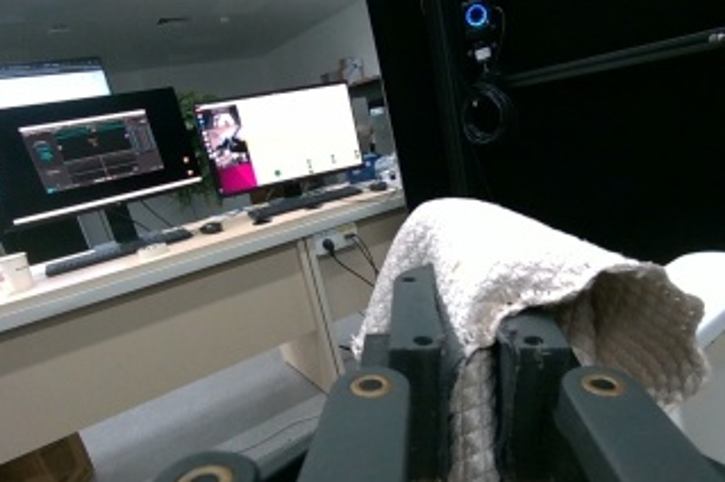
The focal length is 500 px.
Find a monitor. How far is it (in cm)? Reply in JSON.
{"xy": [278, 137], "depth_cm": 196.0}
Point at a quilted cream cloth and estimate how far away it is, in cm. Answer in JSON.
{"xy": [512, 267], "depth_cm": 9.4}
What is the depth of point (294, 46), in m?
6.543
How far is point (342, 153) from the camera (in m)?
2.084
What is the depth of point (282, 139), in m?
1.967
